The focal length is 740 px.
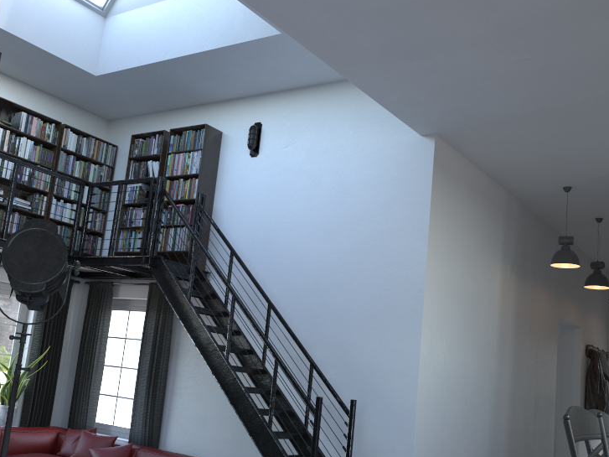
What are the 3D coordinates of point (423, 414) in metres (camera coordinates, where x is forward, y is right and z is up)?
(6.57, 1.04, -1.63)

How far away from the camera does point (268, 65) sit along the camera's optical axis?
748 cm

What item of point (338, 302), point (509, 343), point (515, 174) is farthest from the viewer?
point (509, 343)

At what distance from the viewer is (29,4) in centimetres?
745

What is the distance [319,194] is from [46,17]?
3.39 m

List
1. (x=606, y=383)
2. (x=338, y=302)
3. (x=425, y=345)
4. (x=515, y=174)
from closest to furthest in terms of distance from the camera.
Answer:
(x=425, y=345) < (x=338, y=302) < (x=515, y=174) < (x=606, y=383)

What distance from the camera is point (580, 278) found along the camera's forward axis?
11.2 metres

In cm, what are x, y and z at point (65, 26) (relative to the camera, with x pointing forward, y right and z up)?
(782, -255, 216)

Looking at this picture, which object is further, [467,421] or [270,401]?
[467,421]

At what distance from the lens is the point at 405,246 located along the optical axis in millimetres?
6862

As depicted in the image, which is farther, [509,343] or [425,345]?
[509,343]

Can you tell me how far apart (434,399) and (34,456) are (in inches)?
165

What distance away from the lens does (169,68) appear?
25.5 feet

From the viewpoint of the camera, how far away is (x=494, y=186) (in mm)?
8247

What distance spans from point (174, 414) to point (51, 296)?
2135 millimetres

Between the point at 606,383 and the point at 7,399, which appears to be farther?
the point at 606,383

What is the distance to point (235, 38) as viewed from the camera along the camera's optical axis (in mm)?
7070

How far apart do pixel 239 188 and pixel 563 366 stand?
19.8ft

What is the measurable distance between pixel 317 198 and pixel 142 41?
251cm

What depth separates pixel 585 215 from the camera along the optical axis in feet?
30.5

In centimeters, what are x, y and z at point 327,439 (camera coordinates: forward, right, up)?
(685, 21, -195)

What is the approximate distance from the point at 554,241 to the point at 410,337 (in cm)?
432

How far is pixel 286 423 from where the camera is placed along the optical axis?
6.80 m
